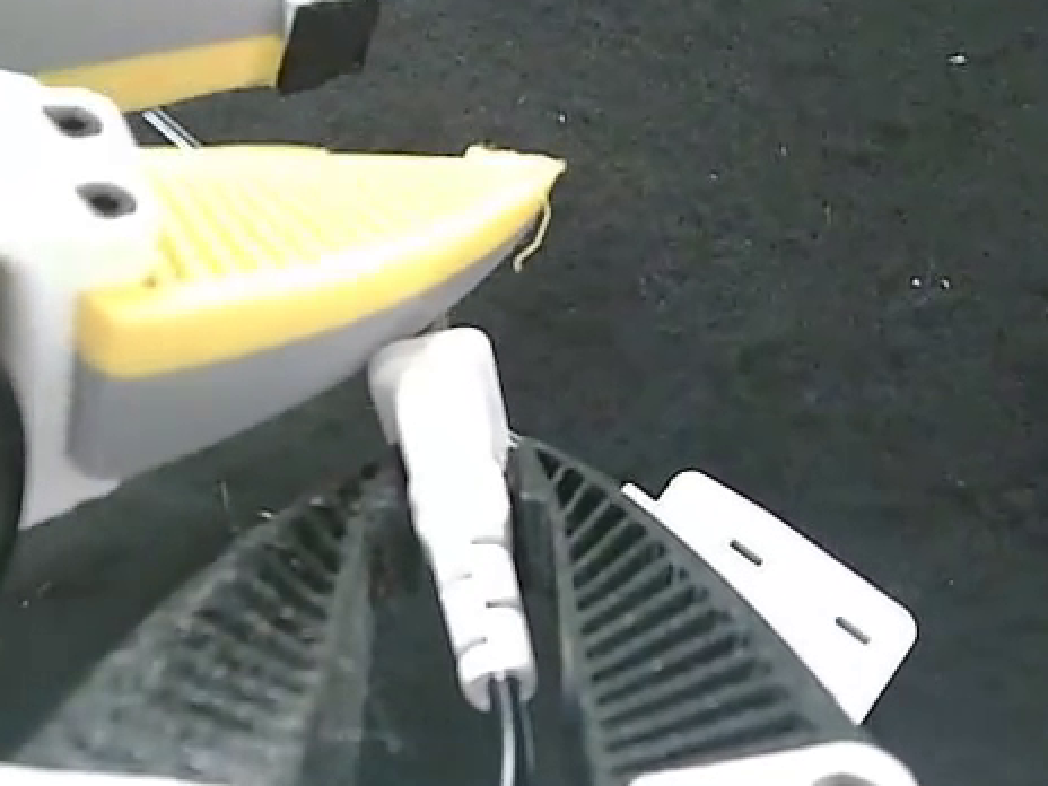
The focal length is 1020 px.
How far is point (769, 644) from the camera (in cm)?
9.2
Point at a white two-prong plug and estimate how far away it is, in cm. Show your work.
Location: (452, 522)
Edges: (421, 338), (529, 697)
Size in pixels = sqrt((529 - 421)^2 + (697 - 338)^2) = 375 px
Real size ≈ 4.0 cm
Depth = focal length * real size / size in pixels = 1020 * 4.0 / 375 = 10.9 cm
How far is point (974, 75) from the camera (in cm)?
25.0
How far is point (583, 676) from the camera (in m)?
0.089
